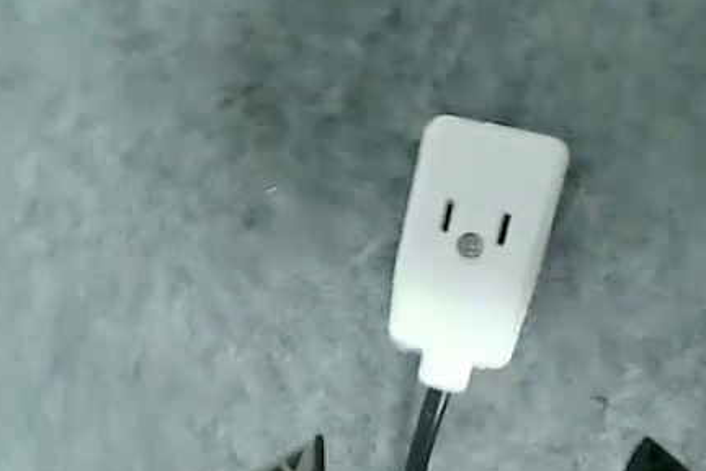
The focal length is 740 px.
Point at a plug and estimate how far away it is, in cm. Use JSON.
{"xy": [489, 180], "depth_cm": 15.2}
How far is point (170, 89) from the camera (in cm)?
19.1
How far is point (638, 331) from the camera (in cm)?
17.3
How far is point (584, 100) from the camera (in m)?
0.162
